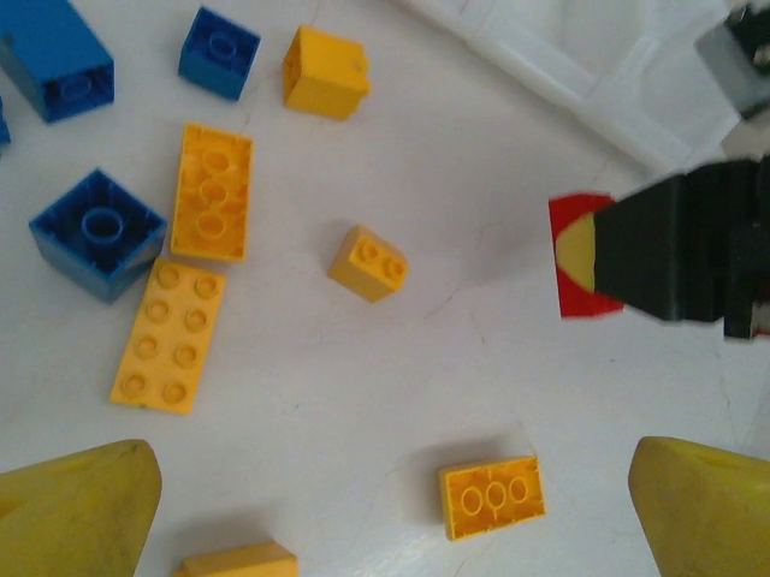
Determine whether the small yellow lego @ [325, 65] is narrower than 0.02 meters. No.
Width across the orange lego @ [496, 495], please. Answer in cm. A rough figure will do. 3 centimeters.
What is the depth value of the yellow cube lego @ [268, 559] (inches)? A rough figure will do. 7 inches.
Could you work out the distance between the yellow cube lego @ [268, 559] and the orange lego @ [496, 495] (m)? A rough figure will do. 0.12 meters.
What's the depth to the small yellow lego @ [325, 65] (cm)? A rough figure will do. 25 centimeters.
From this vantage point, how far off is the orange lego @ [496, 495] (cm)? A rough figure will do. 25 centimeters.
